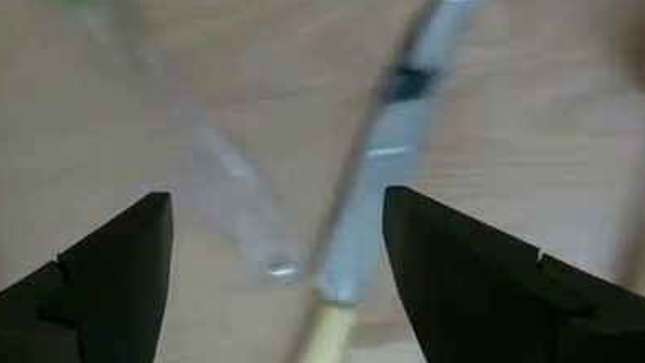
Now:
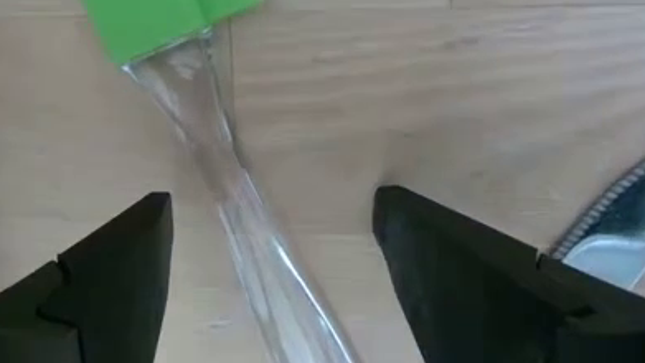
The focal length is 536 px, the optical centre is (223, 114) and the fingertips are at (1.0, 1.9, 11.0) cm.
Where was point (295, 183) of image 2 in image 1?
[196, 70]
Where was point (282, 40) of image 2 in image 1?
out of view
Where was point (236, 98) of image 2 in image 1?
[142, 11]
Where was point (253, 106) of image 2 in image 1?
[155, 16]
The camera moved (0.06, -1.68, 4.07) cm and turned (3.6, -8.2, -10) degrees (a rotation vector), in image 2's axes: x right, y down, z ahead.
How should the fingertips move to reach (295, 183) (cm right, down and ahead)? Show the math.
In image 1: (196, 70)
Lens distortion: small
With the camera's turn undone = (196, 70) rotated by (-3.6, 8.2, 10) degrees = (278, 106)
Parallax in y = 106 - 183 = -77 px
Pixels from centre = 106 - 114 = -8 px
Depth = (focal length * move down - pixels from centre * move ahead) / parallax = (536 * (-1.68) - (-8) * 4.07) / (-77) = (-900.48 - (-32.56)) / (-77) = -867.92 / (-77) = 11.3 cm
Right of the camera = (x - centre x) * depth / focal length = (295 - 223) * 11.3 / 536 = 1.5 cm
Down from the camera = (y - centre y) * depth / focal length = (183 - 114) * 11.3 / 536 = 1.5 cm
Offset = (right, down, depth) - fingertips = (1.5, 1.5, 11.3) - (1.0, 1.9, 11.0) = (0.5, -0.4, 0.3) cm
If I closed now, would that point be between the fingertips? yes
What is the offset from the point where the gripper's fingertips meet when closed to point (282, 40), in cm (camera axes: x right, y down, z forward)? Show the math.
In image 1: out of view, so can't triangulate
Depth ~ 10.1 cm
Right of the camera = (x - centre x) * depth / focal length = (282 - 223) * 10.1 / 536 = 1.1 cm
Down from the camera = (y - centre y) * depth / focal length = (40 - 114) * 10.1 / 536 = -1.4 cm
Offset = (right, down, depth) - fingertips = (1.1, -1.4, 10.1) - (1.0, 1.9, 11.0) = (0.1, -3.3, -0.9) cm
If I closed now, would that point be between the fingertips? no
